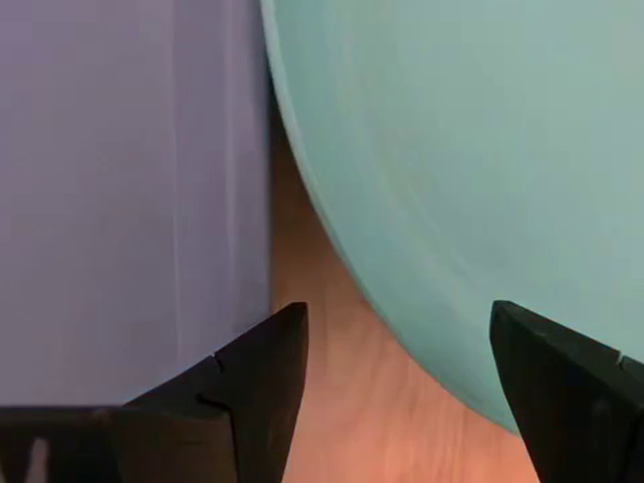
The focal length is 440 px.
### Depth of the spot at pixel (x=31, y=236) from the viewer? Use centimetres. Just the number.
11.8

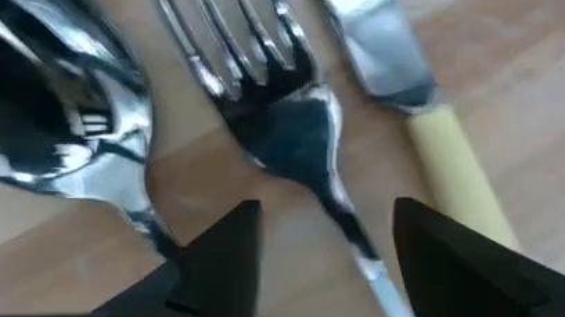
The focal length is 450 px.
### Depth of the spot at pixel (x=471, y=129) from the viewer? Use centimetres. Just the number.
11.6

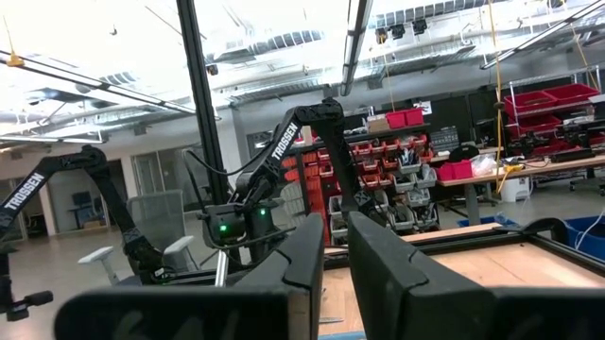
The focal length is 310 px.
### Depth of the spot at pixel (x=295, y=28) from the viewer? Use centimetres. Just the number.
331.1

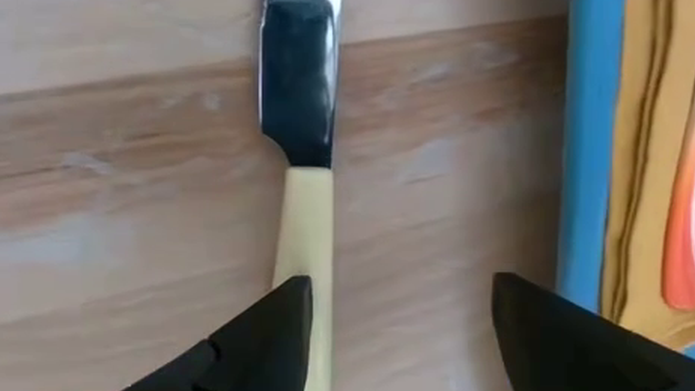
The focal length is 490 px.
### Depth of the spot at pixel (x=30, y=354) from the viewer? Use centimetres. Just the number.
11.2

